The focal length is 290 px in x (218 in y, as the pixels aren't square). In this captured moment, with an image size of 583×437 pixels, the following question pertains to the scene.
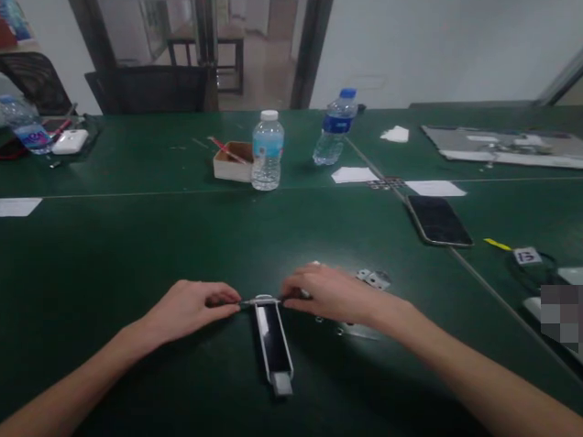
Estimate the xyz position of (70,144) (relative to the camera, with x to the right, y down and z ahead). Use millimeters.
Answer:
(-641, -285, 722)

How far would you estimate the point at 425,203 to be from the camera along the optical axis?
0.672m

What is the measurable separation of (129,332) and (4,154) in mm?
879

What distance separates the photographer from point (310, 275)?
1.191 feet

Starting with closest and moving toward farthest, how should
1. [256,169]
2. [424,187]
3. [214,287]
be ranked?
1. [214,287]
2. [256,169]
3. [424,187]

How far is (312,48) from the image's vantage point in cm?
241.8

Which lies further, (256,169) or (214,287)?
(256,169)

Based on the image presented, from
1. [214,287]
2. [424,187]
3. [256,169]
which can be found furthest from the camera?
[424,187]

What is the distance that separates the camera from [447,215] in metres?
0.638

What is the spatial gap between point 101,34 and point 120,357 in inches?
118.77

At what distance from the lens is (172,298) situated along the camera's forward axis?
0.323 m

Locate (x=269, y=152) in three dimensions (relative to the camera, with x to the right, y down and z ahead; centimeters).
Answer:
(-4.7, -17.4, 57.1)

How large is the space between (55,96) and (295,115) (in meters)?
1.223

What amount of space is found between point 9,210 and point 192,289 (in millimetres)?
517

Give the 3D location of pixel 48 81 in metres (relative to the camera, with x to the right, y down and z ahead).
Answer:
(-1.176, -0.887, 1.163)

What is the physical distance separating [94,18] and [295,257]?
288.9cm

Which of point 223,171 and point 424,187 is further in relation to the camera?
point 424,187

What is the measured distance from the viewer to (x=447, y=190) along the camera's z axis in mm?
722

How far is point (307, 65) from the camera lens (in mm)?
2527

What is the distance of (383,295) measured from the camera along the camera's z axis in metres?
0.334

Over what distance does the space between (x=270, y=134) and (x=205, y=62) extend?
236.6 cm

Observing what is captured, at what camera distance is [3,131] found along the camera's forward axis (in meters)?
0.783
